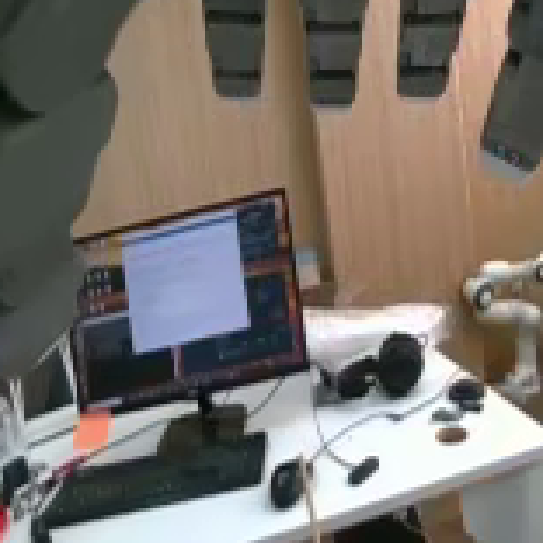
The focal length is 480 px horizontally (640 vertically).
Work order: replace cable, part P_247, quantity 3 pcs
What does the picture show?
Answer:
A white desk with computer equipment on it, seen past the dark grey fingers of a robotic hand.
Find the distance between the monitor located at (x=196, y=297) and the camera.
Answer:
1.10 metres
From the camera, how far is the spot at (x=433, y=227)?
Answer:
2.68 metres
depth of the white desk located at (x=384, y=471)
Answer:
0.82 metres
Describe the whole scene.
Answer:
A lit monitor stands on a white desk with a black keyboard, a mouse, black headphones and several cables around it. Wood-grain panels form the background, and part of a white robot arm is visible at the right. Dark grey robotic fingers reach into view from the top and left.
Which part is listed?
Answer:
P_247
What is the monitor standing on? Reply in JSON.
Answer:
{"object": "monitor", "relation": "on", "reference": "white desk"}
